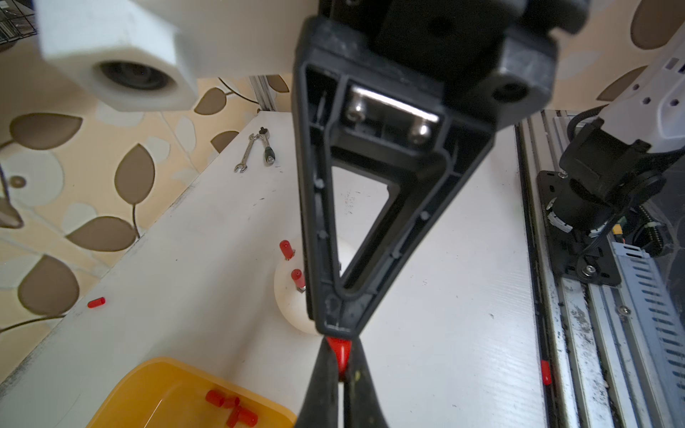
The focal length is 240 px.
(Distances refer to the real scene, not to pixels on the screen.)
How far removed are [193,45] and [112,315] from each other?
1.646 ft

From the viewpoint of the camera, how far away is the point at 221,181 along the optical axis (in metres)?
0.570

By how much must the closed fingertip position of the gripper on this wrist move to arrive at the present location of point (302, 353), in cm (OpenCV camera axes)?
(-5.3, 12.4, 22.3)

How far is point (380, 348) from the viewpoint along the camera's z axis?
307 mm

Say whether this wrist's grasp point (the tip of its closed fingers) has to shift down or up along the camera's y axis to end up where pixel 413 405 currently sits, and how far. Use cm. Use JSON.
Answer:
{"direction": "down", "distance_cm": 15.3}

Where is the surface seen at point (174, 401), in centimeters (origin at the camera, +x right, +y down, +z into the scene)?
(-21.2, 22.4, 30.3)

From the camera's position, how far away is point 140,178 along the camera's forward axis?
1.651 feet

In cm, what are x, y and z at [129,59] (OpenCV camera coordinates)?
(-6.5, -4.4, 7.3)

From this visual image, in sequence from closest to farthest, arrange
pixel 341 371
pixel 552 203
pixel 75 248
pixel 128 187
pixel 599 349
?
pixel 341 371 < pixel 599 349 < pixel 552 203 < pixel 75 248 < pixel 128 187

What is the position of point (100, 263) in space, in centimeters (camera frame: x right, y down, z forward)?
(-46.7, 9.0, 46.1)

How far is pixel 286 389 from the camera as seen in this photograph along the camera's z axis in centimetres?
29.6

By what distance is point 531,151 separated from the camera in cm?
47.6

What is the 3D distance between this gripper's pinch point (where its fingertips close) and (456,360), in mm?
264

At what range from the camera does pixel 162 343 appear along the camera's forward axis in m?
0.355

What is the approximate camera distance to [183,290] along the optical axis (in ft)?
1.330

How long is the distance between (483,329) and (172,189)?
26.24 inches

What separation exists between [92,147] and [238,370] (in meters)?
0.450

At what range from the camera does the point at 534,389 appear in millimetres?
263

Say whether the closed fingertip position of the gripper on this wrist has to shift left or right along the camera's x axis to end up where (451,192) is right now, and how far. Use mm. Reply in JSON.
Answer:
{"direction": "right", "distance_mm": 41}

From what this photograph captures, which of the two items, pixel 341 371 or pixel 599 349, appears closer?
pixel 341 371

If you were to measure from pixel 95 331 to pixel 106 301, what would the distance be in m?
0.048

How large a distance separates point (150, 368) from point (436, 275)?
0.384m

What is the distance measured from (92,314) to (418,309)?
534mm

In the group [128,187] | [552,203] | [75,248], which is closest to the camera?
[552,203]

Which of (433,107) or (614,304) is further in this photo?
(614,304)

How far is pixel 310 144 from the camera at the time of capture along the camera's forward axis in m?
0.078

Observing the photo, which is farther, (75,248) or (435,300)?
(75,248)
